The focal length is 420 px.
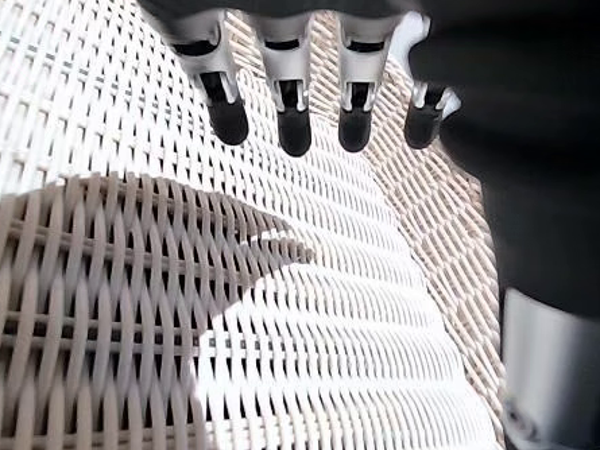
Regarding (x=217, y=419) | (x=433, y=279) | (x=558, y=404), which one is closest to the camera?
(x=558, y=404)

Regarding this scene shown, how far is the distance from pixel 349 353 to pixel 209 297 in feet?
0.225

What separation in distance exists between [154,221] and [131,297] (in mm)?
34

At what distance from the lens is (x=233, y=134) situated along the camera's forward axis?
0.144 m

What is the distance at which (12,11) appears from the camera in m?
0.171

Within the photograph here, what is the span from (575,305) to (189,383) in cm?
10.4

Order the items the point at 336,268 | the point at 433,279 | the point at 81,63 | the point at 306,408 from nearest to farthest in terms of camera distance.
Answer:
the point at 306,408 → the point at 81,63 → the point at 336,268 → the point at 433,279

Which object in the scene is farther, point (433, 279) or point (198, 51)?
point (433, 279)

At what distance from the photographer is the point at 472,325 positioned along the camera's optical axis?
24.6cm

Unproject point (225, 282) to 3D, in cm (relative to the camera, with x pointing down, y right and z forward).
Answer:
(2.2, -2.8, 15.8)

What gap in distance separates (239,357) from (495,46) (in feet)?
0.394

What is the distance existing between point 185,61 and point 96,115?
0.072 m

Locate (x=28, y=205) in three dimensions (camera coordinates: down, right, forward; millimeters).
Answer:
(-5, -79, 125)

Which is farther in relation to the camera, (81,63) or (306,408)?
(81,63)

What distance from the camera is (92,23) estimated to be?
20.0cm

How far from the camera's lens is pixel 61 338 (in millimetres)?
107

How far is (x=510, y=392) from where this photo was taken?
7.5cm

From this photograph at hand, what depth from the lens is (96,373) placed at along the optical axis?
0.109 m

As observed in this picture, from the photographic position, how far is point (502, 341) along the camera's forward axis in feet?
0.243

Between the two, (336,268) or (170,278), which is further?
(336,268)

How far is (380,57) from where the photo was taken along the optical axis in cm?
12.4

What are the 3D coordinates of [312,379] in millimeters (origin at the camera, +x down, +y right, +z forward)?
(59, 5, 157)

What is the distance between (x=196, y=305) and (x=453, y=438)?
0.453 feet
